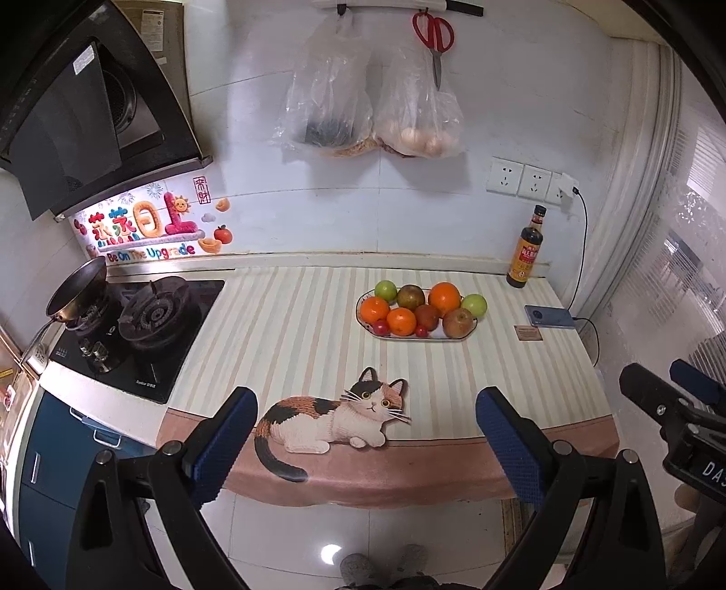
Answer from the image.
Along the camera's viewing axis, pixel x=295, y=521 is 87.1 centimetres out.
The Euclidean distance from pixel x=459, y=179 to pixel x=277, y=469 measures 70.4 centimetres.
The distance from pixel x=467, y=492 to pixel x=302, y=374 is 39.0 centimetres.
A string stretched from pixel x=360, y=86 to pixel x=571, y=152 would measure 53.4 centimetres.
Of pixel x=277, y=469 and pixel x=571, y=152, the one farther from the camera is pixel x=571, y=152.
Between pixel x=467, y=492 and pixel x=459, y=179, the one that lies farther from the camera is pixel x=459, y=179.
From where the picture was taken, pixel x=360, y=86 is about 39.1 centimetres away.
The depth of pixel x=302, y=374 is 52.5 centimetres.
